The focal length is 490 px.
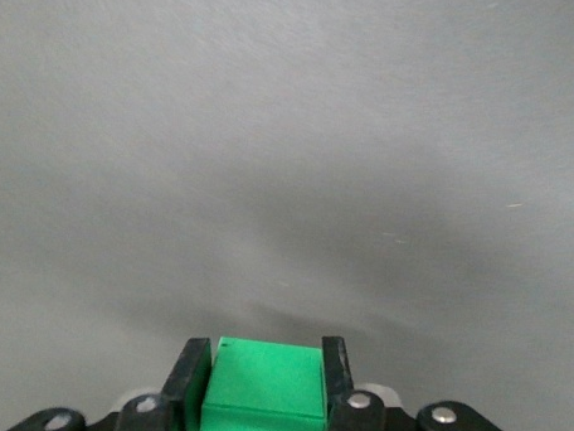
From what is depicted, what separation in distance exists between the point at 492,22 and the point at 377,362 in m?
0.150

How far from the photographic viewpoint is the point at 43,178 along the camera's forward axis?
21.2 centimetres

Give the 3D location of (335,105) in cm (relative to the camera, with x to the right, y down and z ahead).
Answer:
(1.9, -4.4, 19.3)

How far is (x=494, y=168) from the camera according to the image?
0.635 ft

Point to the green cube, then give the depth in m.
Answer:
[259, 419], 0.131 m

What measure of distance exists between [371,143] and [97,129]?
0.114m

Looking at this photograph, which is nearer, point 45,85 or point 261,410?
point 261,410

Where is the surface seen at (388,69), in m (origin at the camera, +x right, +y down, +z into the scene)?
(0.039, -0.057, 0.187)

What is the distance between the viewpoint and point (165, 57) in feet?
0.636

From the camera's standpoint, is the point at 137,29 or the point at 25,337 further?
the point at 25,337

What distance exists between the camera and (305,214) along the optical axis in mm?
206

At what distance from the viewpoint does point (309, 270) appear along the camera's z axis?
0.698 feet

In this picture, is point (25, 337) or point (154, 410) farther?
point (25, 337)

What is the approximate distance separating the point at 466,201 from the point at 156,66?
5.39 inches

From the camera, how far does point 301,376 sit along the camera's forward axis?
14.6 centimetres

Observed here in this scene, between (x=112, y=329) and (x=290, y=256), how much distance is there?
0.296ft

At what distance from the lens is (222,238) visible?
21.3 centimetres

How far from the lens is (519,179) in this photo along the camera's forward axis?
194mm
